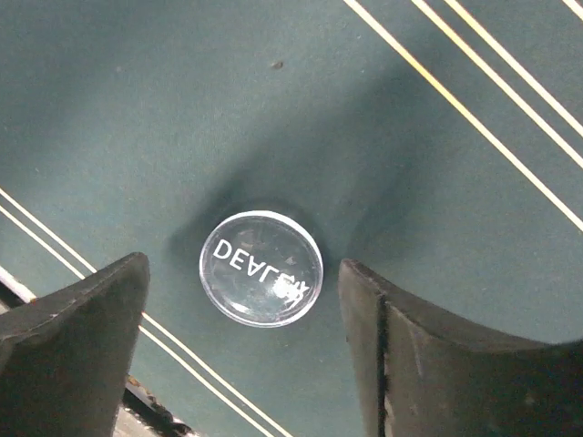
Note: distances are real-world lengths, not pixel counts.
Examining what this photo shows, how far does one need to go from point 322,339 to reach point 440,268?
5.6 centimetres

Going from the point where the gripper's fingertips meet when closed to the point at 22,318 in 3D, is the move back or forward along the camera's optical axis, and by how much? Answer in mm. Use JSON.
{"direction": "back", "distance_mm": 69}

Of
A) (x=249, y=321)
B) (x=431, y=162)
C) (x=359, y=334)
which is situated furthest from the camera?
(x=249, y=321)

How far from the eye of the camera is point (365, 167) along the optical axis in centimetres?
14.4

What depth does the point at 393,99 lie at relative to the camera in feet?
0.444

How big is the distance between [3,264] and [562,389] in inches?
8.46

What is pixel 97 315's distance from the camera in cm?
9.9

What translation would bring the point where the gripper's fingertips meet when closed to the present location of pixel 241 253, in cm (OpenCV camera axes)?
(-0.1, -0.3, 1.0)

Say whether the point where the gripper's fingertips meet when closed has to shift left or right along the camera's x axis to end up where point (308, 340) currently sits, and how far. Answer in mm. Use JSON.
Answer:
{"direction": "right", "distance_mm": 26}

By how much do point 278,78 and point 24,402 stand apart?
0.384 ft

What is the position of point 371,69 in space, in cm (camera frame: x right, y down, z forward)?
(2.6, -5.0, 13.3)

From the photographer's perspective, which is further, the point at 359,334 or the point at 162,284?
the point at 162,284

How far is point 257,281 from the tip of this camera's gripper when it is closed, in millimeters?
17

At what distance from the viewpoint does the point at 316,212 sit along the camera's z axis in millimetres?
151

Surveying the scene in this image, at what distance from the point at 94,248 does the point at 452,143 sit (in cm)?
15.1

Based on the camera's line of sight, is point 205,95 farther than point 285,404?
No

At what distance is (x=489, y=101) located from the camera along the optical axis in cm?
13.2

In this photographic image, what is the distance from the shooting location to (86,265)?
17.2 centimetres

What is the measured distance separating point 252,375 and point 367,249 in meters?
0.081

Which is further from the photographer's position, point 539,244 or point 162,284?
point 162,284

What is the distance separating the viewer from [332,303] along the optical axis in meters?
0.163

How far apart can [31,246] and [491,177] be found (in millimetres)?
194

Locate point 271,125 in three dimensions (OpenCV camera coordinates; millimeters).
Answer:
(-8, -34, 143)

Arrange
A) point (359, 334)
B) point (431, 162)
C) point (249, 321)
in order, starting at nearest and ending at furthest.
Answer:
point (359, 334), point (431, 162), point (249, 321)

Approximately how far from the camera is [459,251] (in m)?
0.150

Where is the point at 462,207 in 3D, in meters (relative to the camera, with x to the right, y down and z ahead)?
(0.060, -0.004, 0.144)

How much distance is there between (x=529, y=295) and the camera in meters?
0.152
